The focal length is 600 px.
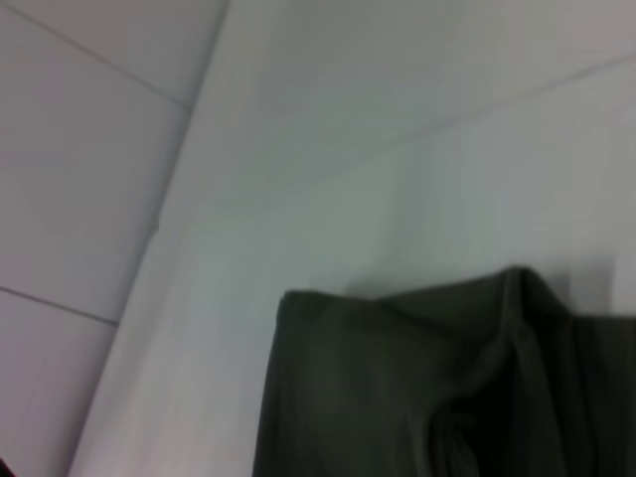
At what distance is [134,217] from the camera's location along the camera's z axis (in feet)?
3.102

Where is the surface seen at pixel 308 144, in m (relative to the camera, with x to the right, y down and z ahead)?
(-0.016, -0.101, 0.636)

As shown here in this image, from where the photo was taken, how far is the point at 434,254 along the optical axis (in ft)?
1.401

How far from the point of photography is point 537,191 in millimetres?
379

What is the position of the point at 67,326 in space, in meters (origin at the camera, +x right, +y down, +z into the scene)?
(-0.368, 0.123, 0.870)

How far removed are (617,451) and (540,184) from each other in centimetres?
17.1

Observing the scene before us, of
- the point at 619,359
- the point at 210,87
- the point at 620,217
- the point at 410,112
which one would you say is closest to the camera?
the point at 619,359

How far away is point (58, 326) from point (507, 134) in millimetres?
699

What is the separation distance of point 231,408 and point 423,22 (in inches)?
15.61

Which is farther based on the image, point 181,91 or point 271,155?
point 181,91

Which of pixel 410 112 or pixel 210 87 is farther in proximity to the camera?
pixel 210 87

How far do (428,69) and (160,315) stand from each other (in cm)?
46.0

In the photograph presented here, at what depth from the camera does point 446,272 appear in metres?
0.411

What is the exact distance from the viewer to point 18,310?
83.2 centimetres

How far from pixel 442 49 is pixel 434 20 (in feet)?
0.142

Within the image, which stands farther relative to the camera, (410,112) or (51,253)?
(51,253)

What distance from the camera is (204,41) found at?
105.2 cm

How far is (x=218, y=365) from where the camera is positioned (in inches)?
23.80

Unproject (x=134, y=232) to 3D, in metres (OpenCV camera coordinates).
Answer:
(-0.295, -0.013, 0.943)

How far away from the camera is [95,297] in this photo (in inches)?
35.35

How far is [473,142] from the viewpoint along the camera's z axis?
1.450 feet

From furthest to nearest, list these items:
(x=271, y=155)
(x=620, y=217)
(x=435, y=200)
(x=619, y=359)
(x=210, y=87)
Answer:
(x=210, y=87)
(x=271, y=155)
(x=435, y=200)
(x=620, y=217)
(x=619, y=359)

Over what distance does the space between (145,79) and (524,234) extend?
77.5cm
